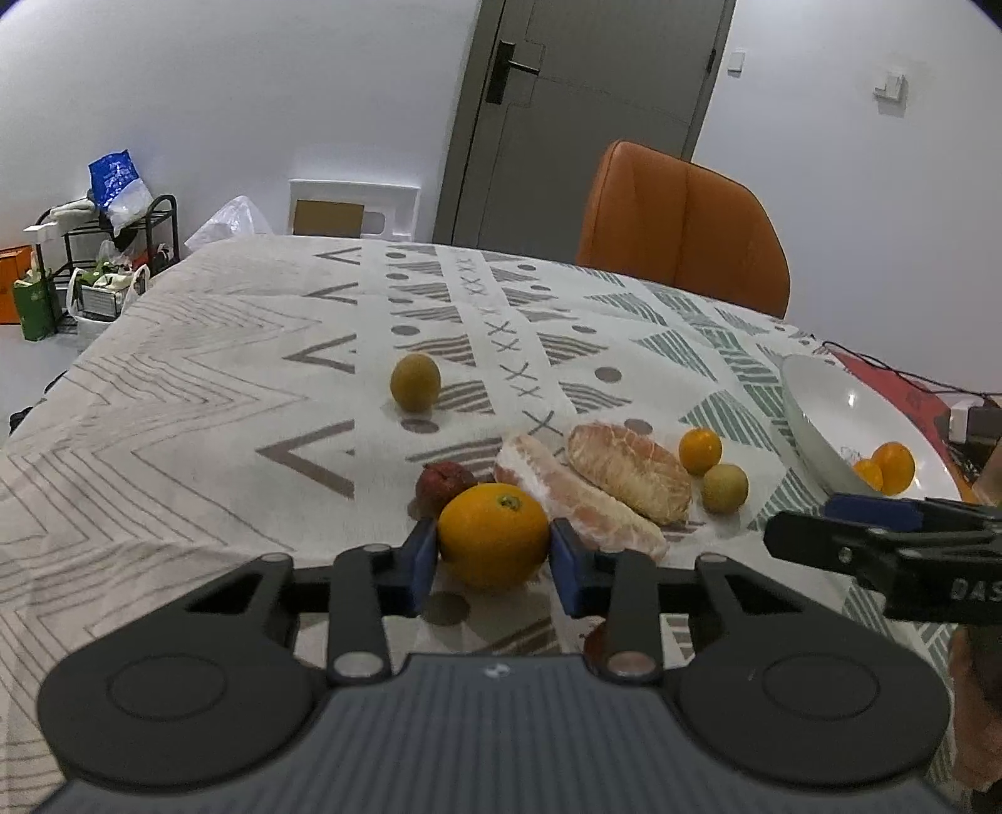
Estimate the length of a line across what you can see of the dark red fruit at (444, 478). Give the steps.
Physical span: about 2.3 cm
Endpoints: (417, 503), (461, 464)
Span in the image = sqrt((461 - 417)^2 + (503 - 464)^2) = 59 px
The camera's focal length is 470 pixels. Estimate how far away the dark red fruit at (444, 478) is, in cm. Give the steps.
Distance = focal length * physical span / span in the image = 470 * 2.3 / 59 = 18.3 cm
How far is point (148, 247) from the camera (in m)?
1.180
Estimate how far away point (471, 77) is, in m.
1.222
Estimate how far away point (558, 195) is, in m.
1.526
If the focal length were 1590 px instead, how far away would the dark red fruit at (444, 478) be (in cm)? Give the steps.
Distance = focal length * physical span / span in the image = 1590 * 2.3 / 59 = 62.0 cm
